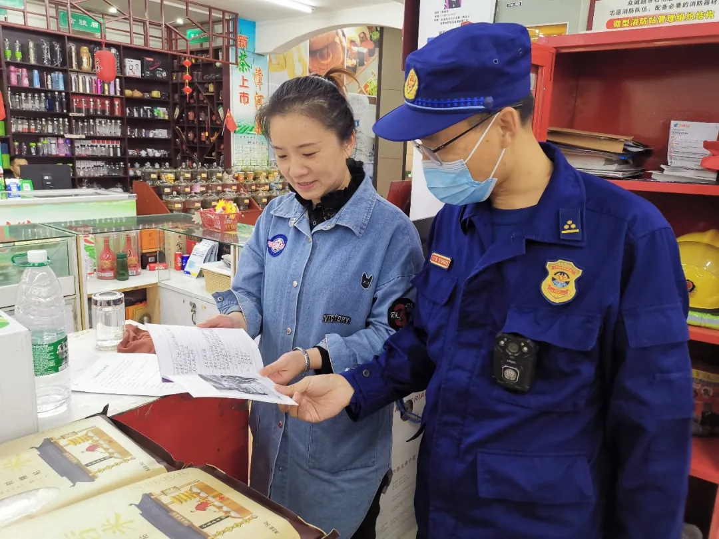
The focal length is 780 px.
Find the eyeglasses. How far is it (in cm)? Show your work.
Position in the image: (439, 148)
Edges: (422, 154), (520, 105)
Size in pixels = √((520 - 422)² + (154 - 105)²) = 110 px
Actual size ≈ 16.1 cm
Depth = focal length · actual size / size in pixels = 780 · 16.1 / 110 = 114.2 cm
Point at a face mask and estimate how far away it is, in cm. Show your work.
Position in the image: (459, 179)
Edges: (429, 189), (503, 156)
Size in pixels = √((503 - 429)² + (189 - 156)²) = 81 px
Actual size ≈ 12.0 cm
Depth = focal length · actual size / size in pixels = 780 · 12.0 / 81 = 115.6 cm
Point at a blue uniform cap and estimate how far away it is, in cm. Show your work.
Position in the image: (461, 78)
Edges: (375, 132), (528, 36)
Size in pixels = √((528 - 375)² + (132 - 36)²) = 181 px
Actual size ≈ 24.7 cm
Depth = focal length · actual size / size in pixels = 780 · 24.7 / 181 = 106.4 cm
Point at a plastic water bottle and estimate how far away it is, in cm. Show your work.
Position in the image: (45, 332)
Edges: (34, 251), (55, 412)
Size in pixels = √((55 - 34)² + (412 - 251)²) = 162 px
Actual size ≈ 27.3 cm
Depth = focal length · actual size / size in pixels = 780 · 27.3 / 162 = 131.4 cm
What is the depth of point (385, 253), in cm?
138.1
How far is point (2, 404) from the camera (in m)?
1.14
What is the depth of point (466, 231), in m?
1.22
